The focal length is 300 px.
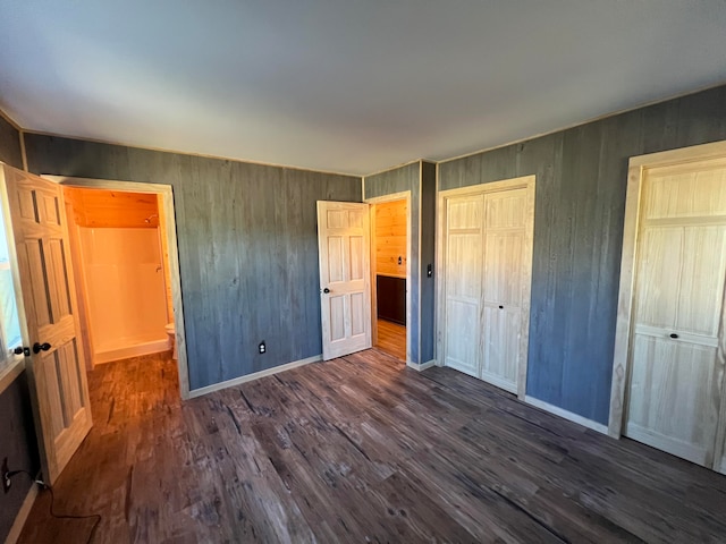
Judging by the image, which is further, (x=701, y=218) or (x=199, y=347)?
(x=199, y=347)

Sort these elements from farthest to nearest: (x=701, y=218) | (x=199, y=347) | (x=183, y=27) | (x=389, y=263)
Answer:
(x=389, y=263)
(x=199, y=347)
(x=701, y=218)
(x=183, y=27)

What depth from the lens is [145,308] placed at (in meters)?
4.57

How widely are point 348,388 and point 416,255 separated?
5.49 ft

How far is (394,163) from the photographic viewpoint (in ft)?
11.4

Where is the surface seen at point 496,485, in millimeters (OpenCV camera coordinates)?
(861, 1380, 1945)

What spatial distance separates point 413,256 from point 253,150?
2050 millimetres

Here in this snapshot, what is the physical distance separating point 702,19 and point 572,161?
124 centimetres

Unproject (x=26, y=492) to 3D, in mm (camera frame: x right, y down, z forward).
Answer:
(-2006, 1316, 1797)

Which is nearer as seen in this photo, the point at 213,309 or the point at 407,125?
the point at 407,125

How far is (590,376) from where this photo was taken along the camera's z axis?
2.47m

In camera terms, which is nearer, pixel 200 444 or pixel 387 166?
pixel 200 444

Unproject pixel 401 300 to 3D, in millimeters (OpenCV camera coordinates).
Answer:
(699, 532, 5543)

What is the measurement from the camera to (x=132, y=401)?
3.01 m

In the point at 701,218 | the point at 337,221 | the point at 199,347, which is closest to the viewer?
the point at 701,218

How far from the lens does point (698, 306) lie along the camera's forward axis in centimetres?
201

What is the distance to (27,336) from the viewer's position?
1878 millimetres

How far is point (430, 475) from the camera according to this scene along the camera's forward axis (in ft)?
6.68

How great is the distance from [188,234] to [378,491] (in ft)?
9.07

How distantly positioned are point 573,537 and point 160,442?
9.35 feet

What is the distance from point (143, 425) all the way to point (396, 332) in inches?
139

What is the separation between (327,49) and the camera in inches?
55.4

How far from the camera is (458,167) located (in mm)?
3275
